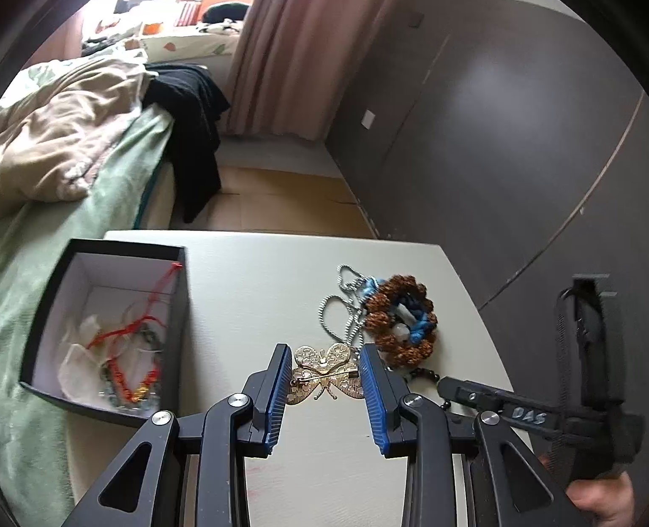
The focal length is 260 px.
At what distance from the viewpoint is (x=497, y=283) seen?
0.578 m

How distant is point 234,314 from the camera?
20.0cm

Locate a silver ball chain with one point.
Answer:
[342,303]

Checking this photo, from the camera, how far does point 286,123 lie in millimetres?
1397

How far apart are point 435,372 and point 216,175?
982 millimetres

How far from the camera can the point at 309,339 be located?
20.8cm

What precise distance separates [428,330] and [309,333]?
112 millimetres

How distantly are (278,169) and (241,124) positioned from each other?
39.1 cm

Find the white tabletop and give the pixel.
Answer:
[258,286]

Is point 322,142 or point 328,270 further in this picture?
point 322,142

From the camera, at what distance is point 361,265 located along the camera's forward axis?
0.941 ft

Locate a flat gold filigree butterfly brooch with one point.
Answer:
(325, 377)

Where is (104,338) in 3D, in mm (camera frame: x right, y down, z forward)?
(-161, 50, 133)

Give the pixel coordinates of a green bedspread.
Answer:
(110, 176)

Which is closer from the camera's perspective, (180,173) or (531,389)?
(531,389)

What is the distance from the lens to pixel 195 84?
2.167 ft

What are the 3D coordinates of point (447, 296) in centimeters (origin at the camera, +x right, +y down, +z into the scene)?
(15.4, 3.9, 29.8)

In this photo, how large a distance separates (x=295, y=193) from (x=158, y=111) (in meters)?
0.744

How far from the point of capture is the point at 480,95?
0.572 m

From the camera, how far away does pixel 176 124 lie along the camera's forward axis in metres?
0.533

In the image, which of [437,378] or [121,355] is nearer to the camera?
[121,355]
